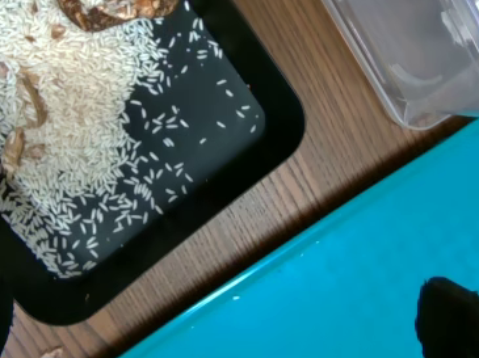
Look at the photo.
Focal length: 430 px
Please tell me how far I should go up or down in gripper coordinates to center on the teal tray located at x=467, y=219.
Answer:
The up/down offset of the teal tray located at x=467, y=219 from the tool axis, in the gripper's own frame, is 11.9 cm down.
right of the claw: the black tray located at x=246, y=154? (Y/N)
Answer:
Y
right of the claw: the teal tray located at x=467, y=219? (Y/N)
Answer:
Y
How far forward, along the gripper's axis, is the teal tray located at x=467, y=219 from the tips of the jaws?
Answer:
The approach depth from the fingertips to the teal tray located at x=467, y=219 is about 19.0 cm.
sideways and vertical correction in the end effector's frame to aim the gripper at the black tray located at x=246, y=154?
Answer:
Aligning the claw with the black tray located at x=246, y=154 in the gripper's own frame takes 1.9 cm to the right and 5.5 cm down.
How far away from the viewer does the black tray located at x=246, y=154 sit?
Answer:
From the lens, the black tray located at x=246, y=154 is about 27.5 cm away.
